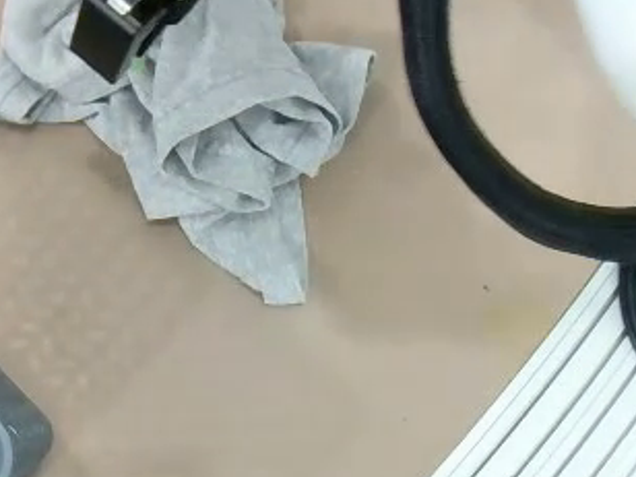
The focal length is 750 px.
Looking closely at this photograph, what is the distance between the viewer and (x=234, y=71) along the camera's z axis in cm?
41.2

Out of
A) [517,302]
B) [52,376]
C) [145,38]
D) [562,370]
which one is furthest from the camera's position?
[562,370]

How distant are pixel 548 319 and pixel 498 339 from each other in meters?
0.039

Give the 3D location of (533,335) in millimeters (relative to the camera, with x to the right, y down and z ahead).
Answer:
(145, 61, 482)

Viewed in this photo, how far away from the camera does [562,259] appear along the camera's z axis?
0.494 metres

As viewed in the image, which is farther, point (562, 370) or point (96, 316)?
point (562, 370)

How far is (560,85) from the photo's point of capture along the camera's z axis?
518 mm

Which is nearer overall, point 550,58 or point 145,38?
point 145,38

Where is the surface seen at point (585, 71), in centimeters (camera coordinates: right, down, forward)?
(19.9, -12.7, 52.3)

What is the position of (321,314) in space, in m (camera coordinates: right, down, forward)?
(0.002, 0.048, 0.468)

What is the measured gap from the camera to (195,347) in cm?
45.5

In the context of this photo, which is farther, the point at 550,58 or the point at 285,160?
the point at 550,58

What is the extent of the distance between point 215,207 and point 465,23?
229 mm

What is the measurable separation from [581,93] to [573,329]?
22.0 centimetres

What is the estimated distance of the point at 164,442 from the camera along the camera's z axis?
1.450 ft

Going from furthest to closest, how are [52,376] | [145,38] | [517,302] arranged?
[517,302] → [52,376] → [145,38]

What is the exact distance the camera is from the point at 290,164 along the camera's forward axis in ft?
1.425

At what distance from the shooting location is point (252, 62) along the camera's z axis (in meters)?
0.414

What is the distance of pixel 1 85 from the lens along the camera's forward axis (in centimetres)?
45.1

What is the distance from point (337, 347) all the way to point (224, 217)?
0.108m

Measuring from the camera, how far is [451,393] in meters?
0.468

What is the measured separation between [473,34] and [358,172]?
5.45 inches

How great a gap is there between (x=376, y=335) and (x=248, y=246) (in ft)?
0.322
